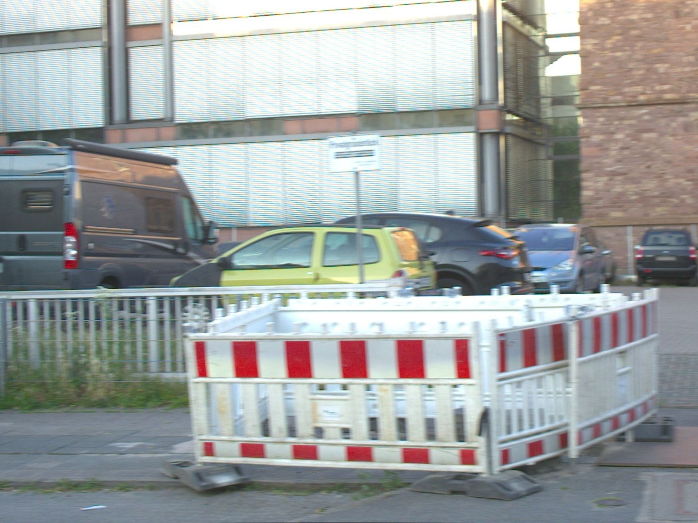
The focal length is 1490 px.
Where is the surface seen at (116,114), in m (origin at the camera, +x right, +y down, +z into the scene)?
(-8.65, -5.43, 55.50)

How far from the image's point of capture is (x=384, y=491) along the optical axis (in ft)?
32.7

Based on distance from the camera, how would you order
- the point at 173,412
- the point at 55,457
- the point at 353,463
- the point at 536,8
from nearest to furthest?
the point at 353,463 → the point at 55,457 → the point at 173,412 → the point at 536,8

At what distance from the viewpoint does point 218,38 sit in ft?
177

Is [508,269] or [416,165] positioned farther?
[416,165]

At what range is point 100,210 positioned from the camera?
1972 centimetres

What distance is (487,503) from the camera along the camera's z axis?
30.9 feet

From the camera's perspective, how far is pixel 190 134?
179 ft

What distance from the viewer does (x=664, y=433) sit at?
11334 millimetres

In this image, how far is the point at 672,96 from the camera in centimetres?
4937

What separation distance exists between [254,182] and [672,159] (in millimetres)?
14703

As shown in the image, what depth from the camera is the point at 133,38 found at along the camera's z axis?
182 feet

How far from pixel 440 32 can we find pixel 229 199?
9683 mm

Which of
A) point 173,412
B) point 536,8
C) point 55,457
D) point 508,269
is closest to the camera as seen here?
point 55,457

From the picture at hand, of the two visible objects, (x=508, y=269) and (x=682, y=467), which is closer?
(x=682, y=467)

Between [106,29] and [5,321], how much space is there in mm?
41309

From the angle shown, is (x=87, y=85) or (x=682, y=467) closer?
(x=682, y=467)

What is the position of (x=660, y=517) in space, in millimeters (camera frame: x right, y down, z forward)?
(1852, 1511, 8911)

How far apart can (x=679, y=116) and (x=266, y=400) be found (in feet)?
130

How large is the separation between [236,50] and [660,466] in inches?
1765

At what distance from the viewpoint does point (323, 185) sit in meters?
52.9

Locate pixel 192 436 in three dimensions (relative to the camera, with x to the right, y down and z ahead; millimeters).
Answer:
(-1343, 1492, 12797)

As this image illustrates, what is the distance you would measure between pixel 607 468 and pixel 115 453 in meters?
3.99
